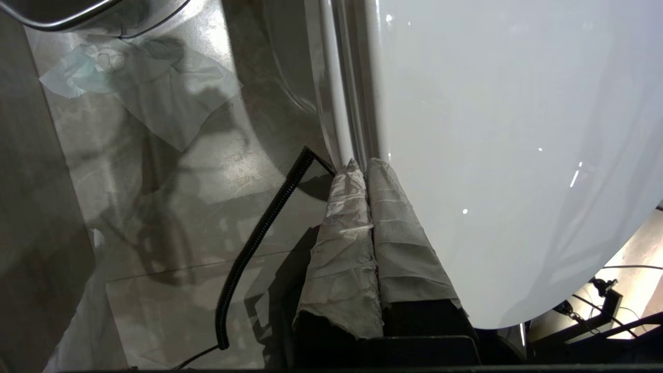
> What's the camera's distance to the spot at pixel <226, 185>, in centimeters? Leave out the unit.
63.4
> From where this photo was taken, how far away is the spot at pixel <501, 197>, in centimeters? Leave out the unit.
25.6
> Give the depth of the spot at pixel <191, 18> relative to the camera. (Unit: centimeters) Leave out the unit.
53.9
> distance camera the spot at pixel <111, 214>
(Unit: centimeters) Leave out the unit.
59.7
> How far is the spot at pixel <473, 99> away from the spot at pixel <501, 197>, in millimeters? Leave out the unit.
85
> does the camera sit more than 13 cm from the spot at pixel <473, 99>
Yes.
